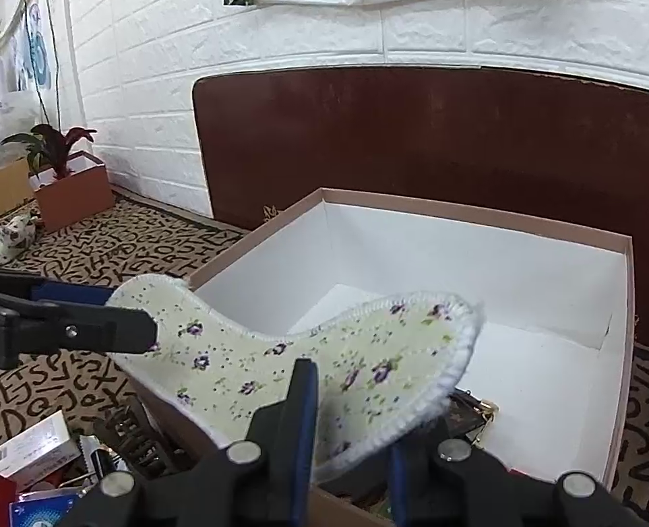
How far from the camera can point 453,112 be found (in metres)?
0.371

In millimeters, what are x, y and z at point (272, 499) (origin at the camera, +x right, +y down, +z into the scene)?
(-10, 45, 70)

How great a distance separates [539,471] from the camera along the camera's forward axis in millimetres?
234

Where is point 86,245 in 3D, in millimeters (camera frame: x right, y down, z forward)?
(-457, -35, 701)

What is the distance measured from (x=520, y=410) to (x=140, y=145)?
91.6 cm

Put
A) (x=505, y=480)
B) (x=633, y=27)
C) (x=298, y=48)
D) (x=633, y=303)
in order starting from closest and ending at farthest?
(x=505, y=480), (x=633, y=303), (x=633, y=27), (x=298, y=48)

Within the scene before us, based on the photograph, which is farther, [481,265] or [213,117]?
[213,117]

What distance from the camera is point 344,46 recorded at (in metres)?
0.449

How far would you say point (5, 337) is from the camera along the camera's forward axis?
0.103 metres

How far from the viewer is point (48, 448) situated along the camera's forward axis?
0.874 feet

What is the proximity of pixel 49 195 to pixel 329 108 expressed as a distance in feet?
2.265

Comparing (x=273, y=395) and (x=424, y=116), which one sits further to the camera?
(x=424, y=116)

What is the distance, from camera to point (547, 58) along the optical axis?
1.029 feet

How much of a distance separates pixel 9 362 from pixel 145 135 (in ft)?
2.809

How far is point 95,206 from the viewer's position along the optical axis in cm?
85.2

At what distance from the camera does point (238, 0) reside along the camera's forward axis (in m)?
0.467

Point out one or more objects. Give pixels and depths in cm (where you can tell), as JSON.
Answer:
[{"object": "white box", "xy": [619, 357]}, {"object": "insole", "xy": [261, 362], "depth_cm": 17.5}]

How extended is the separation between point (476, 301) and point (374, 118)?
0.739 feet
